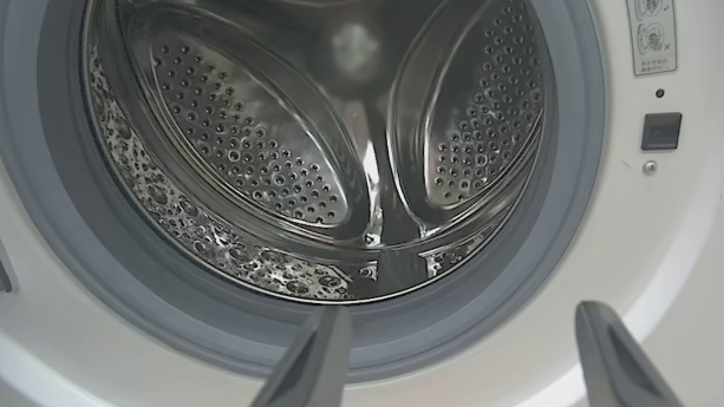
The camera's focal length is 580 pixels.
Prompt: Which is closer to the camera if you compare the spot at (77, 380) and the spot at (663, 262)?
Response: the spot at (663, 262)

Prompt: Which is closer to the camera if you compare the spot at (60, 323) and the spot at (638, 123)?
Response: the spot at (638, 123)

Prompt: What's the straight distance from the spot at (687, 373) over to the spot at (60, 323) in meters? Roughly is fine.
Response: around 0.39 meters

